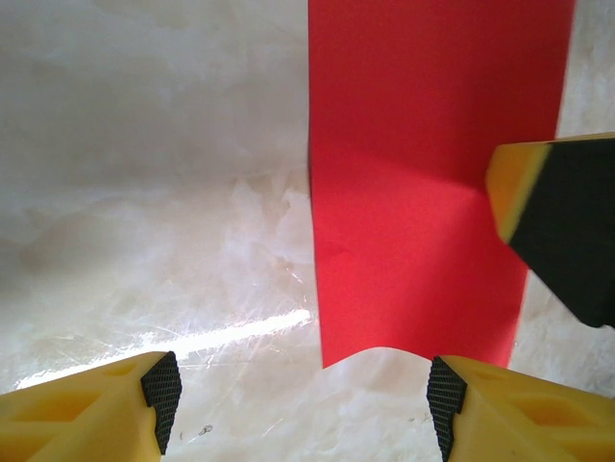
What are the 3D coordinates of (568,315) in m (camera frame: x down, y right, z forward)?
(0.072, 0.239, 0.334)

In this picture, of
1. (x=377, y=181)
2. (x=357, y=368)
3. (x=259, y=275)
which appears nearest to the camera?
(x=259, y=275)

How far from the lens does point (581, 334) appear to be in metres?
0.361

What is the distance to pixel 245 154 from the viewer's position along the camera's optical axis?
14.0 centimetres

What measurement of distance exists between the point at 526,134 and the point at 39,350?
0.775ft

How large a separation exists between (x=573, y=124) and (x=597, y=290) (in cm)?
21.8

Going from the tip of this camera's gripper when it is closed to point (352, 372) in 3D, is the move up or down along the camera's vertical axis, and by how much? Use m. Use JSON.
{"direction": "down", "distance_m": 0.037}

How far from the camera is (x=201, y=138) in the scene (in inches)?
5.14

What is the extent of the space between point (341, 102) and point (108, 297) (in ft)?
0.381

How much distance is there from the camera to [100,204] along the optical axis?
0.118 meters

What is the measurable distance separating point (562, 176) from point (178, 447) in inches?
6.60

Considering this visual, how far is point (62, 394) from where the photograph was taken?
0.070 meters

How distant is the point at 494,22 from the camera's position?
18.5 cm

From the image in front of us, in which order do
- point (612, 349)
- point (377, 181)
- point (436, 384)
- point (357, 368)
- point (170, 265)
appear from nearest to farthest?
point (436, 384) < point (170, 265) < point (377, 181) < point (357, 368) < point (612, 349)

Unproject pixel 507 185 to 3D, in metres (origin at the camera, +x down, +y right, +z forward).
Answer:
(-0.018, 0.074, 0.135)

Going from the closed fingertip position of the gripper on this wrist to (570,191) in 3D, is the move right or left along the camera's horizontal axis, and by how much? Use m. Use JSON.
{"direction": "right", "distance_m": 0.080}

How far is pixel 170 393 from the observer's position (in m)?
0.089

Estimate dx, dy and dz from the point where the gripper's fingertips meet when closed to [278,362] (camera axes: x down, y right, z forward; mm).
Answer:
(23, -11, 74)

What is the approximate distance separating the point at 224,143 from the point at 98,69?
44 mm

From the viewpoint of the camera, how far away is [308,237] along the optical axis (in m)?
0.163

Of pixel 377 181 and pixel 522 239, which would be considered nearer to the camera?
pixel 522 239

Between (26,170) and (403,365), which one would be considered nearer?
(26,170)

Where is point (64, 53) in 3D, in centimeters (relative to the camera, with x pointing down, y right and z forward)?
(-5.1, -6.7, 10.5)

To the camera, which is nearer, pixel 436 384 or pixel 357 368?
pixel 436 384

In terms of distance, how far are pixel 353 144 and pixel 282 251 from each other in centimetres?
5.6

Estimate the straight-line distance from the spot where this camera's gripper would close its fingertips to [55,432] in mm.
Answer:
53

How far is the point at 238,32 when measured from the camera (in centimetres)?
13.0
